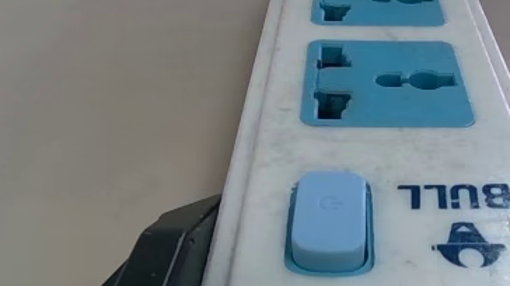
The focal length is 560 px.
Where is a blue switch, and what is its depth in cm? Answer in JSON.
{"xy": [328, 220], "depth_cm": 8.1}
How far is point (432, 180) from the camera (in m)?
0.092
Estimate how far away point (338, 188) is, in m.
0.086
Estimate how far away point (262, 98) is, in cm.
11.4
